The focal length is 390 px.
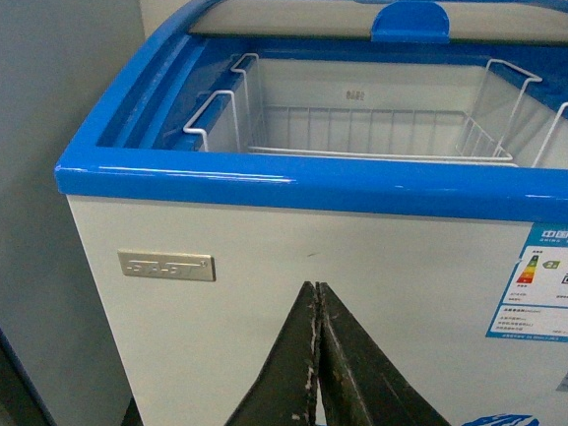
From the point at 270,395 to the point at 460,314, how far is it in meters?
0.269

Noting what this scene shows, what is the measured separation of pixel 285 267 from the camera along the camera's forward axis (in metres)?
0.281

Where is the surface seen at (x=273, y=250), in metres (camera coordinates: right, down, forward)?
(-0.008, 0.026, 0.274)

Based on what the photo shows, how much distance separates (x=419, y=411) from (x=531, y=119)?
0.596m

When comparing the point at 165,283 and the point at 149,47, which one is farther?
the point at 149,47

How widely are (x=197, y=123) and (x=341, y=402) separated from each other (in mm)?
364

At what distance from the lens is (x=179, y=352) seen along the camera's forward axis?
34.2 centimetres

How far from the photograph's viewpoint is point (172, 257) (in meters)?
0.284

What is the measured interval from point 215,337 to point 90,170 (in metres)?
0.167

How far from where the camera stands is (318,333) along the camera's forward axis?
7.9cm

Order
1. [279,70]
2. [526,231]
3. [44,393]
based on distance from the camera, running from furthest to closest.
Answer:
[279,70], [44,393], [526,231]

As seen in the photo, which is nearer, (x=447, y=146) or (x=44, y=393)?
(x=44, y=393)

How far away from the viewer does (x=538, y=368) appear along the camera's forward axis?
0.321 metres

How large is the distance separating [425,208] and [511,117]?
16.98 inches

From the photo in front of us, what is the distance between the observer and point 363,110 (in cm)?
74.8

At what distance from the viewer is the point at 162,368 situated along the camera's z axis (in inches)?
14.03

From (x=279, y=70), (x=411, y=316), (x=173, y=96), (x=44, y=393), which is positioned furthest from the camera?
(x=279, y=70)

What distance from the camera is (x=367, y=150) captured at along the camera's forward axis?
0.790m

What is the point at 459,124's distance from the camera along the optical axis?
2.462 feet

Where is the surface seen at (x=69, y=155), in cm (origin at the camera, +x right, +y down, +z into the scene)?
(-14.4, -3.8, 26.0)

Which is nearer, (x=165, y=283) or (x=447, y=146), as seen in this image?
(x=165, y=283)

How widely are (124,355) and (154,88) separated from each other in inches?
9.54

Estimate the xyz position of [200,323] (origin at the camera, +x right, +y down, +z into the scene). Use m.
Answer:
(-0.068, 0.090, 0.320)
